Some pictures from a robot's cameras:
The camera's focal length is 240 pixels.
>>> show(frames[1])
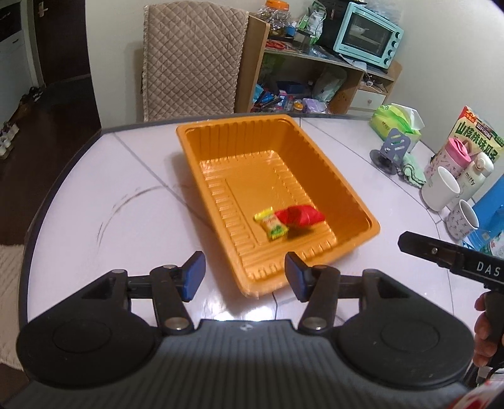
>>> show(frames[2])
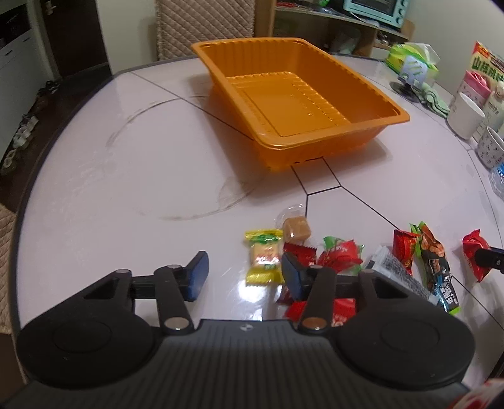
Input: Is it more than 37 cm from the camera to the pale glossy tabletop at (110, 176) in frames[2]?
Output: No.
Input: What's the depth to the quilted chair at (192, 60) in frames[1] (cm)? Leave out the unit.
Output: 86.1
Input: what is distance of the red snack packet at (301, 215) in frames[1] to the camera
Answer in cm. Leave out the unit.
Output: 30.9
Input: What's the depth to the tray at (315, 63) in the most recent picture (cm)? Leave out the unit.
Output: 34.8
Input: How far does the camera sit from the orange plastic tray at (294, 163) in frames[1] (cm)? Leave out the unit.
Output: 41.6
